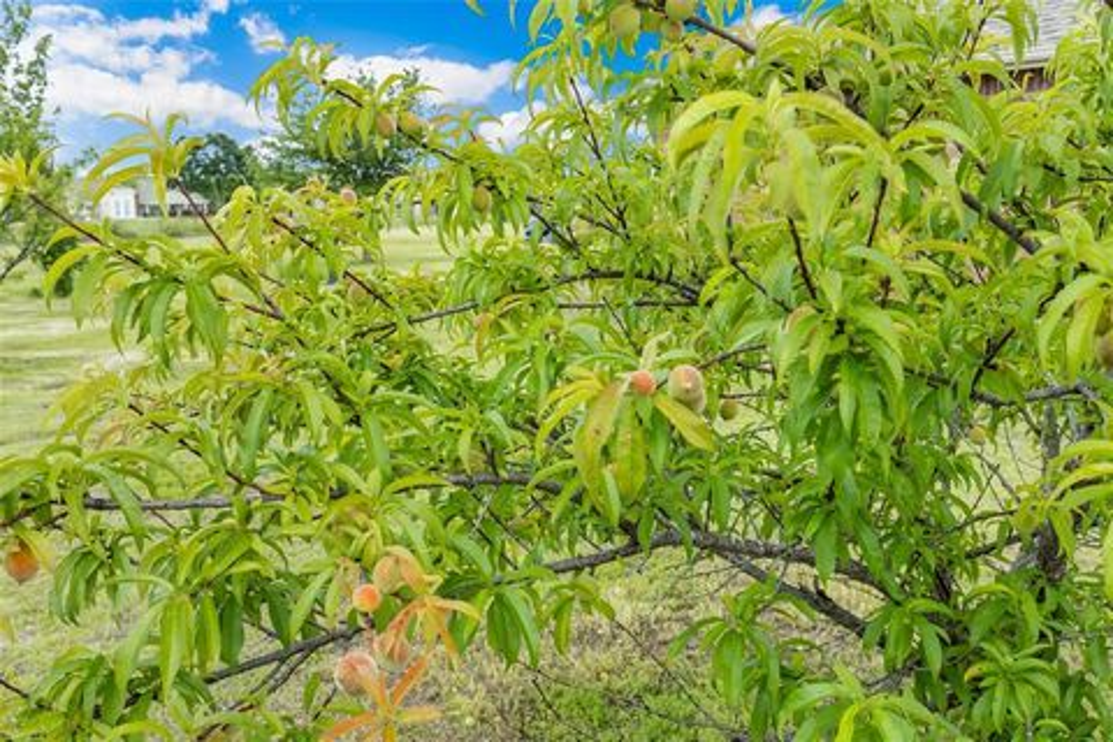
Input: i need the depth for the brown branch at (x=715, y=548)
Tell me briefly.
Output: Depth: 298 centimeters.
